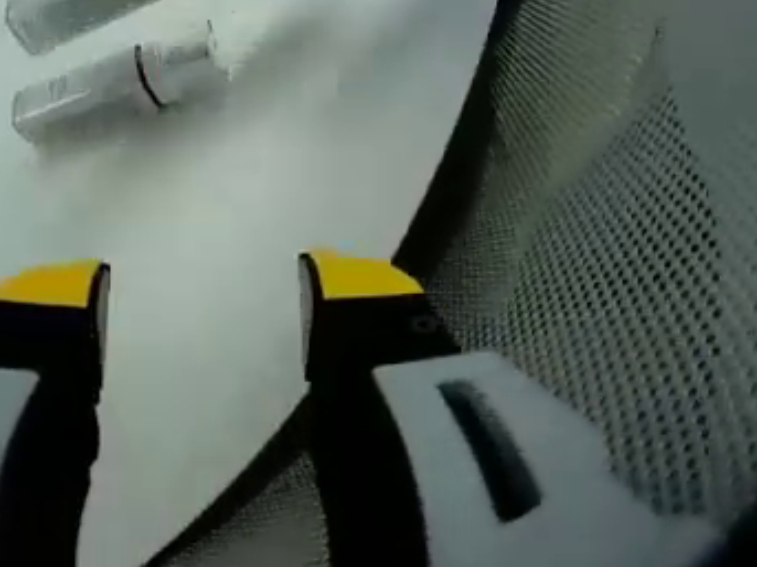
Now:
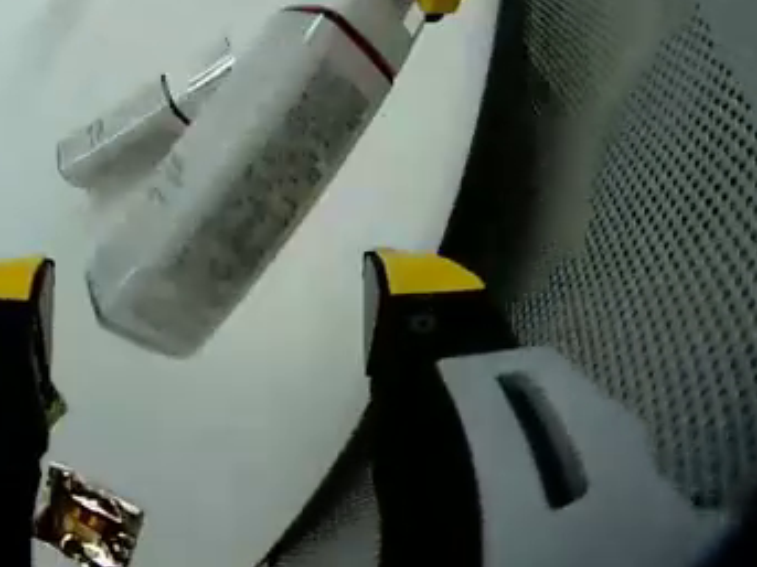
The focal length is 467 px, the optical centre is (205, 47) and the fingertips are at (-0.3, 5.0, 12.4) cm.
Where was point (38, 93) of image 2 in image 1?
[5, 40]
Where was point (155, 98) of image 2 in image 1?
[126, 67]
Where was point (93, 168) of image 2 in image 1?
[47, 125]
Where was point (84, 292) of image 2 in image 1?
[16, 249]
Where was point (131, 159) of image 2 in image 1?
[88, 123]
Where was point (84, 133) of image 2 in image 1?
[45, 88]
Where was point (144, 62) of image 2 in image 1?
[121, 29]
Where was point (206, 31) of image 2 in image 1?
[191, 12]
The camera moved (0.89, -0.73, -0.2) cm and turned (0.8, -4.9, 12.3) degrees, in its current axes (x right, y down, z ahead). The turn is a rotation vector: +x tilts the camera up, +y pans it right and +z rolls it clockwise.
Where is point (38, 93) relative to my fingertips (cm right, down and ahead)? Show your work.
Match in image 1: (5, 40)
Lens distortion: too large to triangulate
Depth by eye ≈ 34.6 cm
Right of the camera ≈ -13.0 cm
Down from the camera ≈ 3.6 cm
Offset = (right, down, depth) - fingertips = (-13.0, 3.6, 34.6) - (-0.3, 5.0, 12.4) = (-12.7, -1.4, 22.2) cm
If I closed now, would that point be between the fingertips? no
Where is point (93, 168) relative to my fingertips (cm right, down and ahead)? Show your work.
Match in image 1: (47, 125)
Lens distortion: too large to triangulate
Depth by eye ≈ 24.9 cm
Right of the camera ≈ -6.2 cm
Down from the camera ≈ 6.8 cm
Offset = (right, down, depth) - fingertips = (-6.2, 6.8, 24.9) - (-0.3, 5.0, 12.4) = (-5.9, 1.8, 12.5) cm
If I closed now, would that point be between the fingertips? no
